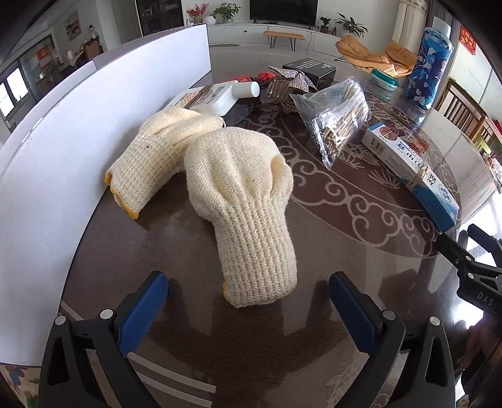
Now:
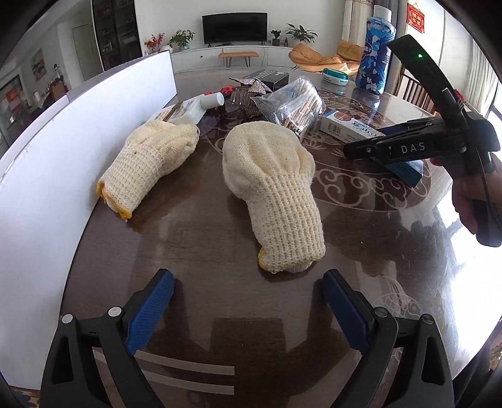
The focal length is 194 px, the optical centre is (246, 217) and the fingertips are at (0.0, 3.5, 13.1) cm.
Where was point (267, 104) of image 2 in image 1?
[308, 105]
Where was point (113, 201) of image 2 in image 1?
[119, 199]
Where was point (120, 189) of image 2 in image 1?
[128, 187]
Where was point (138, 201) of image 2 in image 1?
[146, 201]
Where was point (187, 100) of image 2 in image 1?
[217, 84]
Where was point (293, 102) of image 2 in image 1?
[338, 108]
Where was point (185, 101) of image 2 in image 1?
[215, 85]
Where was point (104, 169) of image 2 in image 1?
[116, 155]
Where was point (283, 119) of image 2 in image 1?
[324, 127]
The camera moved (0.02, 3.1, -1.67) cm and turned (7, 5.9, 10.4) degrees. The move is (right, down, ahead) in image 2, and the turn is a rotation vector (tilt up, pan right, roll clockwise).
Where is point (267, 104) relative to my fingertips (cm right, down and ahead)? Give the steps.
In image 1: (308, 105)
Lens distortion: large, but it mostly cancels out here
Corrected for the turn = (308, 105) rotated by (-7, -5.9, -10.4) degrees = (266, 130)
Shift in y = 130 − 104 = 26 px
Pixels from centre = 130 − 217 = -87 px
Depth = (focal length × move down − pixels from centre × move ahead) ÷ shift = (194 × 3.1 − (-87) × (-1.67)) ÷ 26 = (601.4 − 145.29) ÷ 26 = 456.11 ÷ 26 = 17.5 cm
Right of the camera ≈ 2.2 cm
Down from the camera ≈ -11.8 cm
Offset = (right, down, depth) − fingertips = (2.2, -11.8, 17.5) − (0.0, 3.5, 13.1) = (2.2, -15.3, 4.4) cm
Between the fingers? no
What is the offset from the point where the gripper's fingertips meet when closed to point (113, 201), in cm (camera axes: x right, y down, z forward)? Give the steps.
In image 1: (119, 199)
Lens distortion: too large to triangulate
Depth ≈ 12.8 cm
Right of the camera ≈ -10.6 cm
Down from the camera ≈ -1.3 cm
Offset = (right, down, depth) − fingertips = (-10.6, -1.3, 12.8) − (0.0, 3.5, 13.1) = (-10.6, -4.8, -0.3) cm
Between the fingers? no
